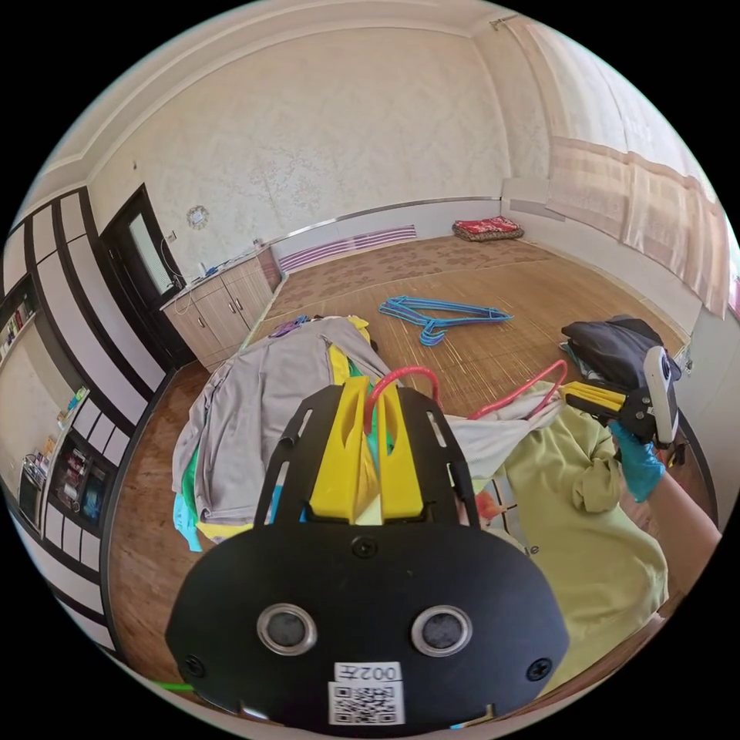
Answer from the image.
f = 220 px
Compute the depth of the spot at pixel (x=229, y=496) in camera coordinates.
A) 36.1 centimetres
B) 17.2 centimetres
A)
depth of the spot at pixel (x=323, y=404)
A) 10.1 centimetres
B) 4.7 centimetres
A)
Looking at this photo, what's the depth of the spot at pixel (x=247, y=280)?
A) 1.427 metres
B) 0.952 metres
A)
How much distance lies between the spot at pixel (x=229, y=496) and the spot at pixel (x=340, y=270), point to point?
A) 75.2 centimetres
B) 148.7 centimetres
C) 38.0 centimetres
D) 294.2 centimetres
B)
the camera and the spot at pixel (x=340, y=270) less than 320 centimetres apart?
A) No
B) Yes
B)
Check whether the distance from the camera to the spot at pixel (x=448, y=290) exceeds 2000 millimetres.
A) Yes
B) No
B)
